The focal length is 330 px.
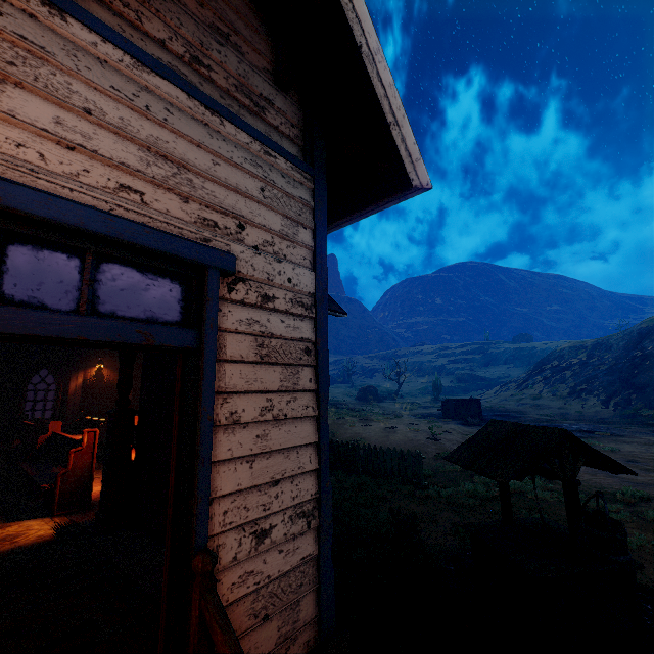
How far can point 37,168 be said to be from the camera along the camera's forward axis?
1.61 m

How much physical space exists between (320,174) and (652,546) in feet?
27.7

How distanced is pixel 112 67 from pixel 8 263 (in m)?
12.4

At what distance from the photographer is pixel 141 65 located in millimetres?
2068

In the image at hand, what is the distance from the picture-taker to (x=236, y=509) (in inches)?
84.1

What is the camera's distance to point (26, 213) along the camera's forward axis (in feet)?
4.73

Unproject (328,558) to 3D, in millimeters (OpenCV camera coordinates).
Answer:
(12, 1875, 2648)

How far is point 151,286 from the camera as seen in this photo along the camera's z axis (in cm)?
568

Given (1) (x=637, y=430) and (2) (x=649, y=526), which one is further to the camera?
(1) (x=637, y=430)

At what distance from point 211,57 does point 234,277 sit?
179cm

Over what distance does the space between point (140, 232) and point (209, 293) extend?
0.50m

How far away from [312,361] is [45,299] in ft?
44.0

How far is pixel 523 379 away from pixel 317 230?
4558cm

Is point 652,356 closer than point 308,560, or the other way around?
point 308,560

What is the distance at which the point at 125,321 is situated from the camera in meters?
1.75

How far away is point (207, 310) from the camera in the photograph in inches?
80.7

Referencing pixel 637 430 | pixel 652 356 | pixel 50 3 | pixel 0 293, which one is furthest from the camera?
pixel 652 356

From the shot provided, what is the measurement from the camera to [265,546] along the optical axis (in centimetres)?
225

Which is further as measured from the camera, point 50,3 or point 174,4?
point 174,4

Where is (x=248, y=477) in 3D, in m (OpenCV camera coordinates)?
(-0.53, 1.03, 2.23)

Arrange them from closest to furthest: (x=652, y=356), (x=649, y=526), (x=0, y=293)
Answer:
(x=649, y=526) → (x=0, y=293) → (x=652, y=356)

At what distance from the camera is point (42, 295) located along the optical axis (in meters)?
11.6

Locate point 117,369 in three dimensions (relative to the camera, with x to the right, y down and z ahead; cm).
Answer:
(-892, 180, 1389)
